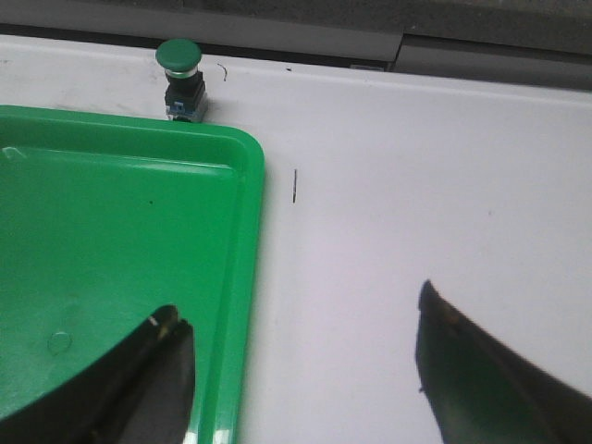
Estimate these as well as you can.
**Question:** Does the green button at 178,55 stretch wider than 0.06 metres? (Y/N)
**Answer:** N

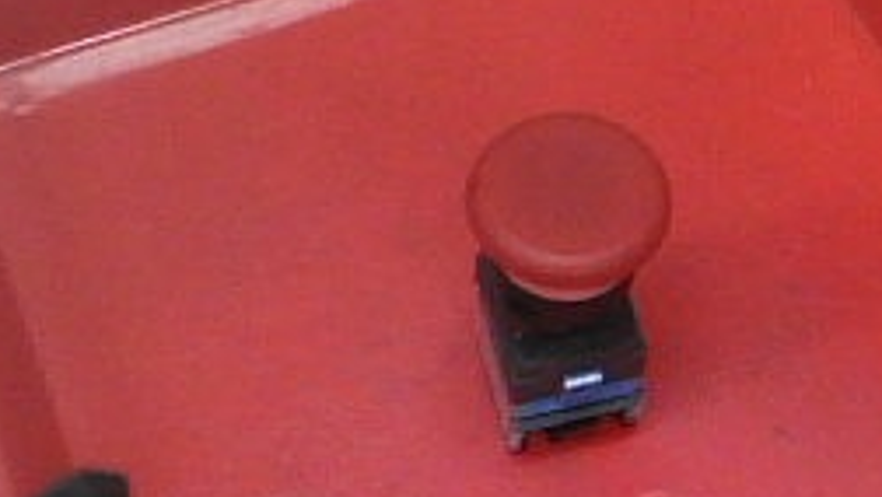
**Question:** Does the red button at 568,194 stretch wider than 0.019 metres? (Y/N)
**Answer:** Y

